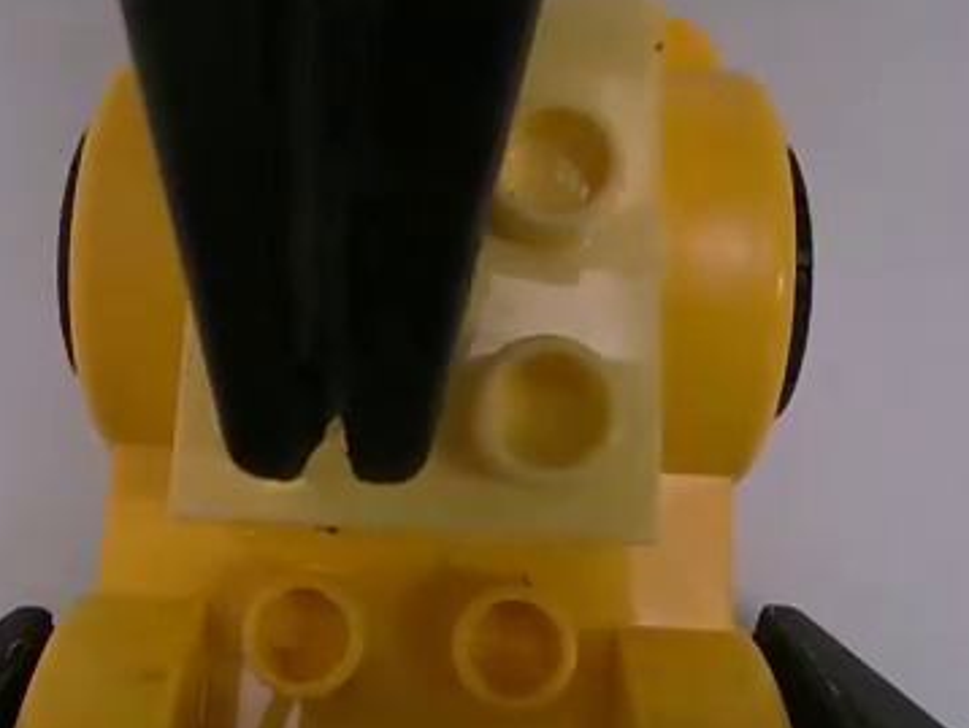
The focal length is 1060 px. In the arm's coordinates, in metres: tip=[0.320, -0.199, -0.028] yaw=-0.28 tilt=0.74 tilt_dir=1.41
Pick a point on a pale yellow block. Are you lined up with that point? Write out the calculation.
Pale yellow block: pixel (577, 280)
Going straight down, the gripper lands at: (391, 672)
Offset right in the picture ≈ 0.016 m
Offset up in the picture ≈ 0.027 m
Picture right, in the arm's axes = (cos(yaw), sin(yaw)) = (cos(-0.28), sin(-0.28)) = (0.961, -0.276)
Picture up, in the arm's axes = (-sin(yaw), cos(yaw)) = (0.276, 0.961)
Move = offset right * picture right + offset up * picture up = 0.016 * (0.961, -0.276) + 0.027 * (0.276, 0.961) = (0.023, 0.022) m
Target = tip + move = (0.320, -0.199) + (0.023, 0.022) = (0.343, -0.177) m
Length of the move = sqrt(0.023^2 + 0.022^2) = 0.032 m
Lined up (within 0.02 m)? 0.032 >= 0.02, so no
